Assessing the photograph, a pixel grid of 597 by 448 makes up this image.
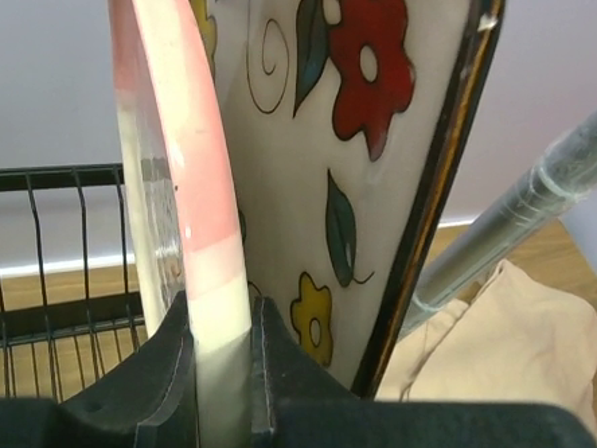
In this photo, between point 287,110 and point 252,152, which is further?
point 252,152

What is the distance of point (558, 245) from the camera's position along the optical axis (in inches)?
29.21

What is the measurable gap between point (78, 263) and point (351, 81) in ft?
1.50

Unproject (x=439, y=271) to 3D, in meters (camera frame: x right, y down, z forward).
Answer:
(0.071, 0.024, 0.272)

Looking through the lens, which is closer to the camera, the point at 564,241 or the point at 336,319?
the point at 336,319

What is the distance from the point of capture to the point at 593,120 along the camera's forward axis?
0.20m

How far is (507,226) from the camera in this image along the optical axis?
233 mm

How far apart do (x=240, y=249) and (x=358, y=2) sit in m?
0.06

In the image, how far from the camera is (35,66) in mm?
328

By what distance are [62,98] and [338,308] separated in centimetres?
29.5

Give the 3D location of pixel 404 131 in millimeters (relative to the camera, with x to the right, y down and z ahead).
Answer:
(21, -18, 108)

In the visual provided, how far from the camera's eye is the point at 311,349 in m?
0.16

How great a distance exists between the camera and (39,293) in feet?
1.57

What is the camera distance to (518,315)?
0.61m

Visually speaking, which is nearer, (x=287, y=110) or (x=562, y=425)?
(x=562, y=425)

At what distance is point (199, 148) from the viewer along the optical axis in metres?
0.11

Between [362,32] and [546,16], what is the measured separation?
1.309ft
